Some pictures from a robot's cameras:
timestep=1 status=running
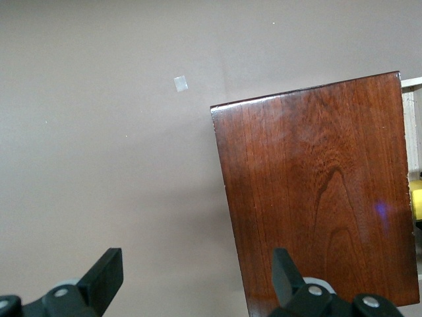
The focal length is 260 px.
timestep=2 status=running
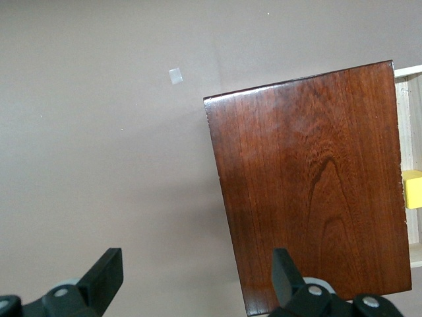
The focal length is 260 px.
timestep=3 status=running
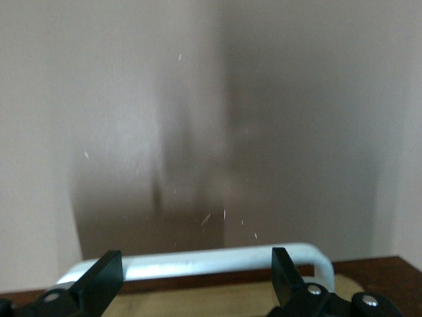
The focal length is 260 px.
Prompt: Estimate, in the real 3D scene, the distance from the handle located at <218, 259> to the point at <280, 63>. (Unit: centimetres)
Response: They're about 20.9 cm apart.

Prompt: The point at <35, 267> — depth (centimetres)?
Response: About 29.8 cm.

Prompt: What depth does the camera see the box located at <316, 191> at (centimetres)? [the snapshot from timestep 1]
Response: The box located at <316, 191> sits about 35.9 cm away.

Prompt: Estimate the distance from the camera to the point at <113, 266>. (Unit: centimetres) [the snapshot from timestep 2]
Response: Close to 14.0 cm.

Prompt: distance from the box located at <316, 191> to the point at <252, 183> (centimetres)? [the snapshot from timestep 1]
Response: Around 9.1 cm.

